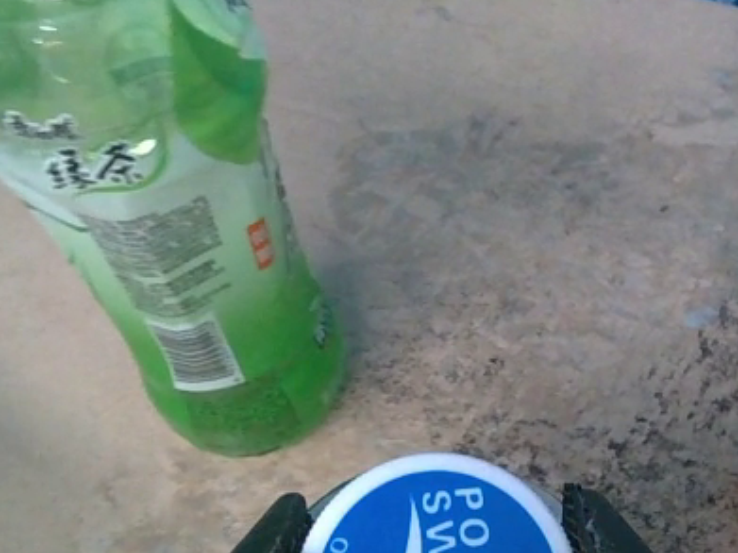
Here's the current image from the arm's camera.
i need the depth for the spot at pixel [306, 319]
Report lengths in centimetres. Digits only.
23.3
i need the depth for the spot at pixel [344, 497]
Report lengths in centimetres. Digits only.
8.3
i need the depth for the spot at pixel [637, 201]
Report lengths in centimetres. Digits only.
31.7
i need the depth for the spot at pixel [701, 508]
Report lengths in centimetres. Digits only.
23.5
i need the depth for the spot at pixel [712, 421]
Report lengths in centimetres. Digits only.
25.3
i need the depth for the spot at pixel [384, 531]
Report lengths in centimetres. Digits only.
8.0
